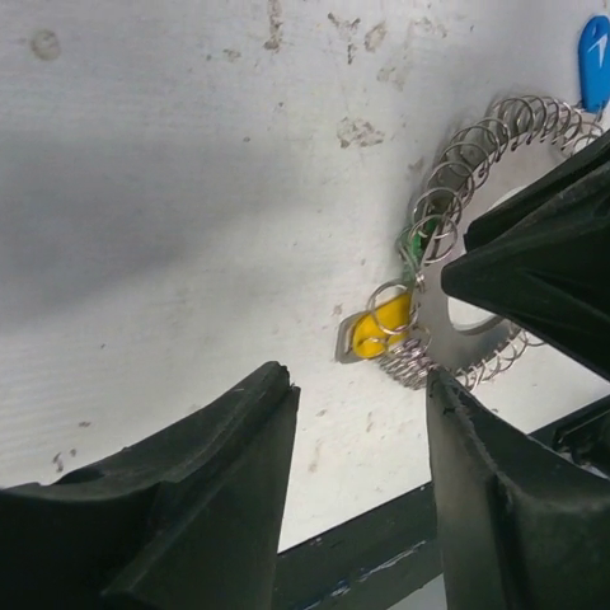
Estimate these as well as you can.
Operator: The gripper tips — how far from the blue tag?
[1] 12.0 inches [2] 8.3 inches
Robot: [2] 8.3 inches
